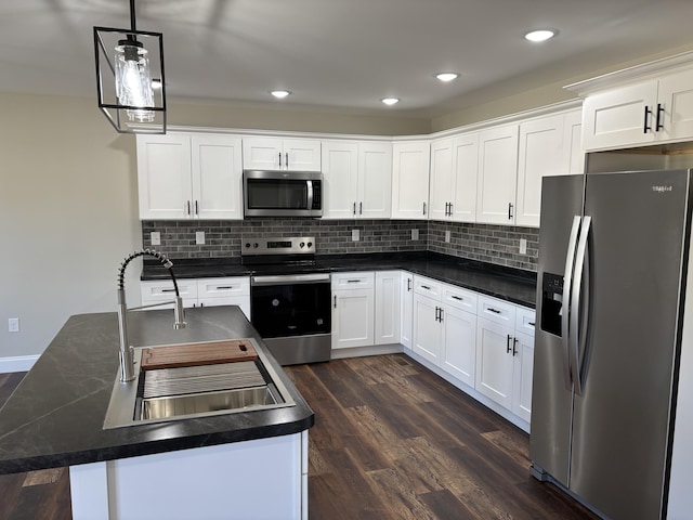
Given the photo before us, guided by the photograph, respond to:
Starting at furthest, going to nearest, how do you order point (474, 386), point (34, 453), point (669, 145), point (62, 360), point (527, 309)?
point (474, 386) → point (527, 309) → point (669, 145) → point (62, 360) → point (34, 453)

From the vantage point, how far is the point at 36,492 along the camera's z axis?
268cm

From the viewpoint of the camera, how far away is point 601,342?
7.66 feet

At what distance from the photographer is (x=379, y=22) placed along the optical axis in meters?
2.46

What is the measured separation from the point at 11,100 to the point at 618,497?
509 cm

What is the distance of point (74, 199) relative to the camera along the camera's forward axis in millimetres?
4523

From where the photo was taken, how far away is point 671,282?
2.03 m

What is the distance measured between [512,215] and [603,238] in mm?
1469

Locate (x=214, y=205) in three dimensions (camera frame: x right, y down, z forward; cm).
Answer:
(-118, -49, 458)

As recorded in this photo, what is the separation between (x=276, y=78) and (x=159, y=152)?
4.50 ft

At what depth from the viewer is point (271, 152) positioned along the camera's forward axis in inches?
184

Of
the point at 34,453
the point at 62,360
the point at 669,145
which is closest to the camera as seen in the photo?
the point at 34,453

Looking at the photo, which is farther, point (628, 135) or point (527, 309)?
point (527, 309)

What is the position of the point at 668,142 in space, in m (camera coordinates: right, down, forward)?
(1.43, -0.52, 2.27)

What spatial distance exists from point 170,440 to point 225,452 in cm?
19

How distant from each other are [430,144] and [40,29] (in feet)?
10.6

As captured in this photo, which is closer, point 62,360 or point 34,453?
point 34,453

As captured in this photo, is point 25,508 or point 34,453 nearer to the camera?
point 34,453

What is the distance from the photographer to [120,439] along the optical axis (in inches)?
55.1

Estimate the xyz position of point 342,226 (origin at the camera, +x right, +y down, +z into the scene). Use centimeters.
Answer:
(-4, -34, 533)

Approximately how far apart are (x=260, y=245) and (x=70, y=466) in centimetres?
372

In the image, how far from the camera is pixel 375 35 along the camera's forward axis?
2.67 meters

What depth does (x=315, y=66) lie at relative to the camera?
3.31 metres
